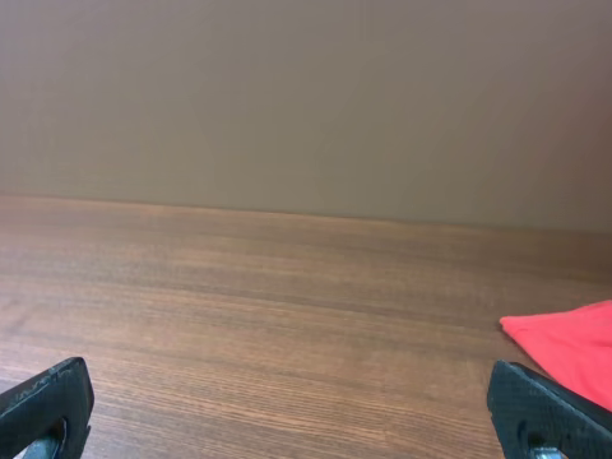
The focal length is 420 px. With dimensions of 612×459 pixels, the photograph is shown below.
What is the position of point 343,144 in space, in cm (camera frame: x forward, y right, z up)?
(58.8, 5.3, 12.0)

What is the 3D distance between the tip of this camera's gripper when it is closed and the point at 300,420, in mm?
235

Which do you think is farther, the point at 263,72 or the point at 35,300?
the point at 263,72

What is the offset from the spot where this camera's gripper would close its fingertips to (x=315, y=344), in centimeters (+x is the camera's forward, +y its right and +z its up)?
(28.2, 1.0, -7.0)

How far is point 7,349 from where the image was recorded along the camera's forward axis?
37.2cm

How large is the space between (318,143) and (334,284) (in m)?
0.23

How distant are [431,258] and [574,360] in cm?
19.5

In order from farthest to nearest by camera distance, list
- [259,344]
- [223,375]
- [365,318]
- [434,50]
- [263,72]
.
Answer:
[263,72] > [434,50] > [365,318] > [259,344] > [223,375]

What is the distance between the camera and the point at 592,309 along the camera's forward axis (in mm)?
409

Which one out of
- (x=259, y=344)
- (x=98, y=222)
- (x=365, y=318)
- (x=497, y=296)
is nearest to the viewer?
(x=259, y=344)

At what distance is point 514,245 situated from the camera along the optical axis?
0.55 meters

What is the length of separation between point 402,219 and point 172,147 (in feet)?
1.21

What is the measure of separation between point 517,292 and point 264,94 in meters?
0.40

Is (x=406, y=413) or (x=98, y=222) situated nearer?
(x=406, y=413)

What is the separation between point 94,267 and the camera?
19.82 inches

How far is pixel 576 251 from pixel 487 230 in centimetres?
10.9

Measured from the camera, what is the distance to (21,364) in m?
0.35

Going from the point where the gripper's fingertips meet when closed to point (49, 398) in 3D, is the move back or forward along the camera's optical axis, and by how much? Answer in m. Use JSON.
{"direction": "back", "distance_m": 0.017}

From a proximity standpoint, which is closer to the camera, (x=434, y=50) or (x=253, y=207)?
(x=434, y=50)

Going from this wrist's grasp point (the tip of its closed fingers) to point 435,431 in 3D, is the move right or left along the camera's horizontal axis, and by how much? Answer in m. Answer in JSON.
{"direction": "right", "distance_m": 0.093}

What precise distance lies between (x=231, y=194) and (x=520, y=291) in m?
0.43

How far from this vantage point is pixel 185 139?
629 mm

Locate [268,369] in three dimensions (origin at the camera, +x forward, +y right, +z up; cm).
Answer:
(34.9, -3.2, -11.8)

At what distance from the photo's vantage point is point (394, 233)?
58.0cm

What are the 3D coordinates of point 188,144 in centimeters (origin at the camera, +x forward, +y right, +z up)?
(63.3, -18.1, 13.0)

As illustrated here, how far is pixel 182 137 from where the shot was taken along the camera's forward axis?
24.73 inches

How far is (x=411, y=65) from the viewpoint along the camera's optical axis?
524 millimetres
